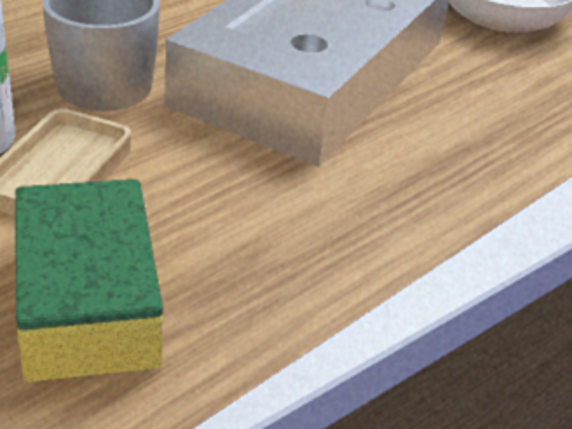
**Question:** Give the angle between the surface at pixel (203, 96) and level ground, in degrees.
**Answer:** 90°.

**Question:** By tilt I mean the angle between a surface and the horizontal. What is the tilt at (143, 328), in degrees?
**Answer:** 87°.

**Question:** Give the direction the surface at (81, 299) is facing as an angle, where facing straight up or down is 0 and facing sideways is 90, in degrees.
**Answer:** 0°.

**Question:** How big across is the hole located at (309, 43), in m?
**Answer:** 0.021 m.

